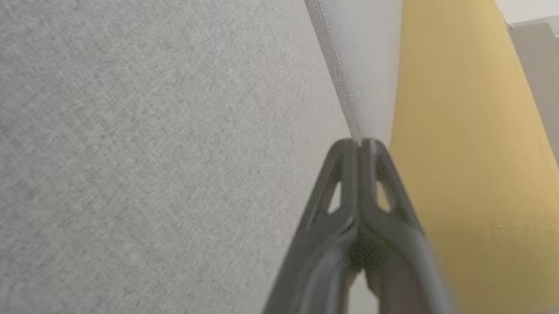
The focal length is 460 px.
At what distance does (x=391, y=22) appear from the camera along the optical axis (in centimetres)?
102.3

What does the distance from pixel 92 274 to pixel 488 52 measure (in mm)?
1202

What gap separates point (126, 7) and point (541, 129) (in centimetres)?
98.8

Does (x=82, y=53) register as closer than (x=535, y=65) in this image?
Yes

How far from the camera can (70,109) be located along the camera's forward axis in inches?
6.71

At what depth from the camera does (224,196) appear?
24.6 centimetres

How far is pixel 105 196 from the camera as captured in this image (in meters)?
0.182

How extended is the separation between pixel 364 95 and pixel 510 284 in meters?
0.450

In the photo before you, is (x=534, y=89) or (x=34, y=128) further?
(x=534, y=89)

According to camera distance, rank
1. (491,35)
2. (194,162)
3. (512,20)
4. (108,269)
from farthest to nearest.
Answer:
(512,20), (491,35), (194,162), (108,269)

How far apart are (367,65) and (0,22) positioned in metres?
0.628

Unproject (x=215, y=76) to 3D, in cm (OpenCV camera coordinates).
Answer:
(-3.3, -4.3, 25.1)

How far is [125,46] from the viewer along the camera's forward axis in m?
0.195

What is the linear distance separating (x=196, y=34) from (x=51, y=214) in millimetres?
115

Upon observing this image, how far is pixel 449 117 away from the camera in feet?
3.220

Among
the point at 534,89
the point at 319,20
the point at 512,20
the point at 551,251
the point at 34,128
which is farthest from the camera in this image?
the point at 512,20

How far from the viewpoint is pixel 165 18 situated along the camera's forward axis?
0.717ft

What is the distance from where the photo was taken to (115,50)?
7.48 inches

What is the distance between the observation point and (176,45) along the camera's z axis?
0.734 feet

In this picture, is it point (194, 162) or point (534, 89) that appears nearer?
point (194, 162)

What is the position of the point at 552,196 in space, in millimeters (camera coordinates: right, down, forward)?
(492, 74, 774)

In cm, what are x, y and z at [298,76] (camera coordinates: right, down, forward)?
(1.5, -6.3, 36.0)

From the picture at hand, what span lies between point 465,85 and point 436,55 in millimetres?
177
